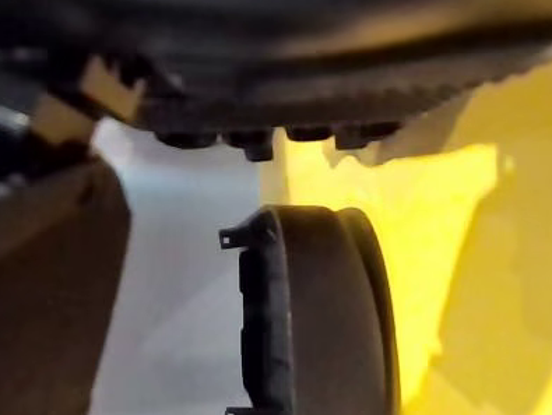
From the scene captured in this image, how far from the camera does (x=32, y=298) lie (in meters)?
0.05

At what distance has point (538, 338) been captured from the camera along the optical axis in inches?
3.70

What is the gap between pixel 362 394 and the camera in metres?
0.14

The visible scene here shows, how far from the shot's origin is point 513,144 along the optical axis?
0.10 metres

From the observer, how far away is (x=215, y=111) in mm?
68

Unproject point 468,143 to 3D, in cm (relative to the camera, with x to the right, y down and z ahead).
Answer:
(4.8, -1.6, 11.2)

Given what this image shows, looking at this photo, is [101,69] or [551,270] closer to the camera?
[101,69]

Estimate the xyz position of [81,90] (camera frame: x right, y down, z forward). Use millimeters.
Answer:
(-24, -15, 51)

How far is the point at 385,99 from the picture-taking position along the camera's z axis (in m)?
0.07

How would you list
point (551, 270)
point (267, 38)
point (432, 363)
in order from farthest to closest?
1. point (432, 363)
2. point (551, 270)
3. point (267, 38)

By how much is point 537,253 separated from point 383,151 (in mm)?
66

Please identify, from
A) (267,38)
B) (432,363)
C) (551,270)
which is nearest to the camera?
(267,38)

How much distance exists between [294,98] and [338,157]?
0.419ft

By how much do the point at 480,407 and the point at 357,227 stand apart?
0.08 meters

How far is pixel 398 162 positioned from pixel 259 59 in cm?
9.8

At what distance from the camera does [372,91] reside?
0.06m

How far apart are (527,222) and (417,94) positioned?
1.93 inches

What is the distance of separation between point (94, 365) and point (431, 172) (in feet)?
0.34

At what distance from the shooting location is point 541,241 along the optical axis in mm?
93

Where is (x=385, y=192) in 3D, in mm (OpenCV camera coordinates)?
(37, -5, 150)

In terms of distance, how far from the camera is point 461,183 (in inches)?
4.53

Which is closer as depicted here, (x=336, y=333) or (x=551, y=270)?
(x=551, y=270)

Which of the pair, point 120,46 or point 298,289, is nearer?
point 120,46
